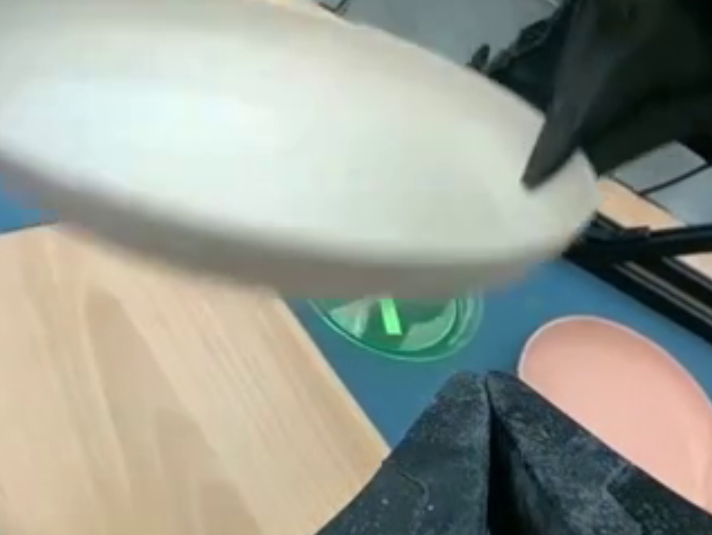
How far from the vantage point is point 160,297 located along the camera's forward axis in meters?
0.44

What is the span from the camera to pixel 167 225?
144 millimetres

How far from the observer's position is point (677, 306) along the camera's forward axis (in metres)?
0.67

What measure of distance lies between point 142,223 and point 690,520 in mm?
114

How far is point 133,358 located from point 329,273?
283 millimetres

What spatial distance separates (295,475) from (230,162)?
237 mm

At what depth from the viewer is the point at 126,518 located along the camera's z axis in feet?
1.16

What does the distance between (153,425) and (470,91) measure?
0.792ft

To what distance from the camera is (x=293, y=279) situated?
159 mm

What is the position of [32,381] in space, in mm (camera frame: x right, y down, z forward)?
(-163, 58, 384)

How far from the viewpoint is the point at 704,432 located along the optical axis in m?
0.56

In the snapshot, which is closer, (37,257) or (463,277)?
(463,277)

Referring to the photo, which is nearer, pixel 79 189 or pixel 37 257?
pixel 79 189

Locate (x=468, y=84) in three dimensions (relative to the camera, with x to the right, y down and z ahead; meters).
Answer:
(0.042, -0.068, 0.270)

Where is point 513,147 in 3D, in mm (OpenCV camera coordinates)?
(56, -42, 252)

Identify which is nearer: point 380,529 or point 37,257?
point 380,529

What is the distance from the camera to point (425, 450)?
2.95 inches

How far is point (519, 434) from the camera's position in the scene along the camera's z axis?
79 millimetres

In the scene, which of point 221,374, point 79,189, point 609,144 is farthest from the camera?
point 221,374

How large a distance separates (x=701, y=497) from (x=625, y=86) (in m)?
0.41

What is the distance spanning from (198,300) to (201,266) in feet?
1.01

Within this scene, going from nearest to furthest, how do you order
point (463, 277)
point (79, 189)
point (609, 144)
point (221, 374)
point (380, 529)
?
1. point (380, 529)
2. point (79, 189)
3. point (463, 277)
4. point (609, 144)
5. point (221, 374)

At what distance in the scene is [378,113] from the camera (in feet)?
0.86
